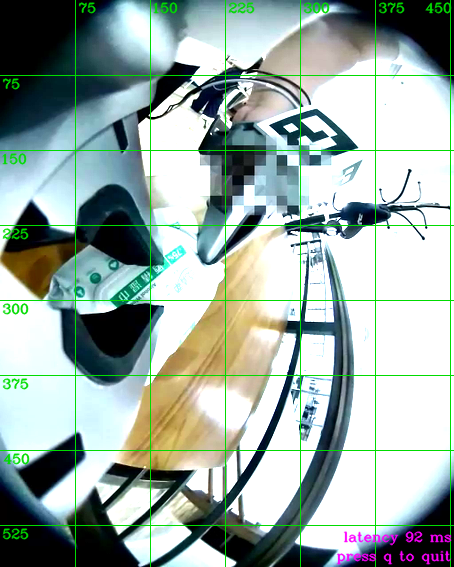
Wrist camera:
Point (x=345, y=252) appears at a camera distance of 363.7 cm.
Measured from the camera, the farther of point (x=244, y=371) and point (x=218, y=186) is point (x=244, y=371).
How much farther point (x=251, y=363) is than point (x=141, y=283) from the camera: 20.8 cm.
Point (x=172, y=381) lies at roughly 15.0 cm from the camera.
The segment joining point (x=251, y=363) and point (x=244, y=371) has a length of 3.4 cm.
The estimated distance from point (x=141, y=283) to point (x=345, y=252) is 557.6 cm.
